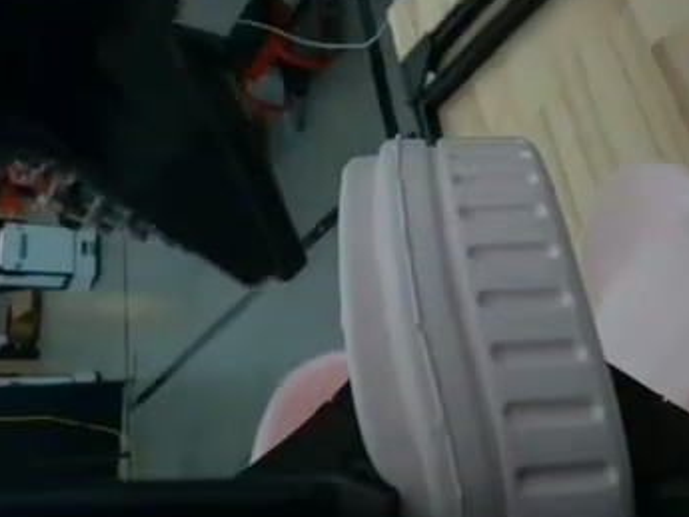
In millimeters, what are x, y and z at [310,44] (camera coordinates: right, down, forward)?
(-139, -907, 2747)

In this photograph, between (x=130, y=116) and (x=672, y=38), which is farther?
(x=672, y=38)

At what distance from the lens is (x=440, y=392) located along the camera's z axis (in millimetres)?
64

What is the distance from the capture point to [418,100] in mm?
744

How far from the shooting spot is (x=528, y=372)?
0.210 ft

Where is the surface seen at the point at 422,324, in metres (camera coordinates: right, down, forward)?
(0.008, 0.007, 0.068)

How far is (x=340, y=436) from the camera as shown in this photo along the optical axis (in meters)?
0.067

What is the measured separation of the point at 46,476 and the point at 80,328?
1634 mm

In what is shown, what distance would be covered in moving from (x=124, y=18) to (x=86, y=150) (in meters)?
0.032

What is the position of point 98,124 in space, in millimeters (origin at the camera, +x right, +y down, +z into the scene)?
(-57, -31, 157)

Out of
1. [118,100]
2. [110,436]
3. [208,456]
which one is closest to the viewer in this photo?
[118,100]

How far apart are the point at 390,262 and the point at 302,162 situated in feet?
9.416

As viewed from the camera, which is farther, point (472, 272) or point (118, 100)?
point (118, 100)

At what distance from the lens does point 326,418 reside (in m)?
0.072

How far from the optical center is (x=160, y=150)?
0.532 ft

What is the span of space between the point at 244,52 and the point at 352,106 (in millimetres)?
662

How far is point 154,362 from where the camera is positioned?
161.03 inches

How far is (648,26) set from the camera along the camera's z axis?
48.8cm

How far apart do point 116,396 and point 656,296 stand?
4.573 m

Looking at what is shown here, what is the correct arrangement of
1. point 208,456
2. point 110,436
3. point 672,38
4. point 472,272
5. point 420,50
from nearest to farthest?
1. point 472,272
2. point 672,38
3. point 420,50
4. point 208,456
5. point 110,436

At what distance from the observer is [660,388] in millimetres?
246

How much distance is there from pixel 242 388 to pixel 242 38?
1570 millimetres

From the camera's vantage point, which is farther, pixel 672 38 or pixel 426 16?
pixel 426 16
